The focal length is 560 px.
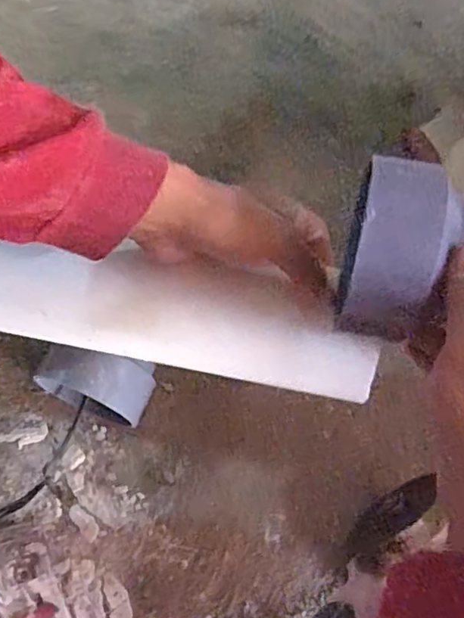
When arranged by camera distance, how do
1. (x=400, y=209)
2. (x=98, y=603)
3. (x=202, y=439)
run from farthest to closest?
(x=202, y=439) > (x=98, y=603) > (x=400, y=209)

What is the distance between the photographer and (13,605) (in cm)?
44.0

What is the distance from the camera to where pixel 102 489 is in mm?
493

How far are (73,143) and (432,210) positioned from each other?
172mm

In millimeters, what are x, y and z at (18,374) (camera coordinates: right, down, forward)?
(-215, 68, 553)

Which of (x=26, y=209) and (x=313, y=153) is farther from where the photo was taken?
(x=313, y=153)

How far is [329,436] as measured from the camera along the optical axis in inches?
19.82

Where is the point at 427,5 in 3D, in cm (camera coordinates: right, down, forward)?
(23.8, -36.3, 76.6)

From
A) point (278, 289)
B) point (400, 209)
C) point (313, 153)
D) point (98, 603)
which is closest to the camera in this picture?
point (400, 209)

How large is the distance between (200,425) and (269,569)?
0.470 feet

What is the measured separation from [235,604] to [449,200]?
363mm

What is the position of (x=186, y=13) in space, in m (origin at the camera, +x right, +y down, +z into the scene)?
(-0.060, -0.366, 0.776)

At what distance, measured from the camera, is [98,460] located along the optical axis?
510 mm

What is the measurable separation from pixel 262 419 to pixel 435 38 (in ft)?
1.721

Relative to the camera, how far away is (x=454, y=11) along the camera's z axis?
0.764m

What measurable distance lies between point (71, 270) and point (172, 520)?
243 mm

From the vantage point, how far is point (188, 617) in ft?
1.462

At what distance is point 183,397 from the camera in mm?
525

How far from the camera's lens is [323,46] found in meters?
0.743

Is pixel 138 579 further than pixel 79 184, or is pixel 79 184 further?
pixel 138 579

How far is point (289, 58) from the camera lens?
0.734 metres

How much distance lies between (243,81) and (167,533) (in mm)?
531
